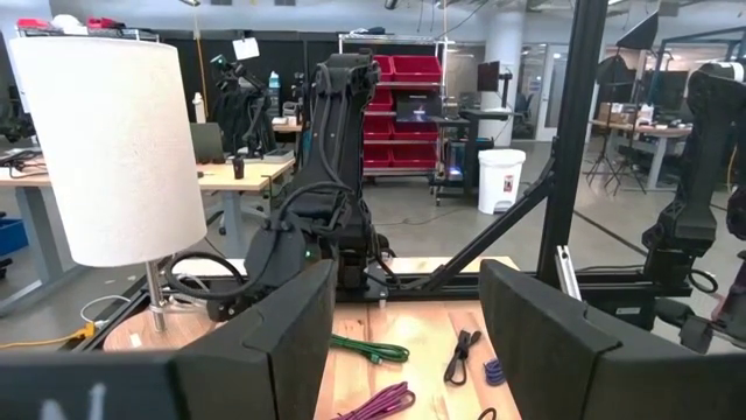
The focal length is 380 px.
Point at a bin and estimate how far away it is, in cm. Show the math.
Pixel: (501, 161)
Endpoints: (480, 182), (519, 182)
Apparent span = 519 − 480 = 39 px
Real span ≈ 36.1 cm
Depth = focal length × real span / apparent span = 380 × 36.1 / 39 = 351.7 cm
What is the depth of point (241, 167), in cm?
191.8
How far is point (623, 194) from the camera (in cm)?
445.5
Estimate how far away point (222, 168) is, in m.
2.074
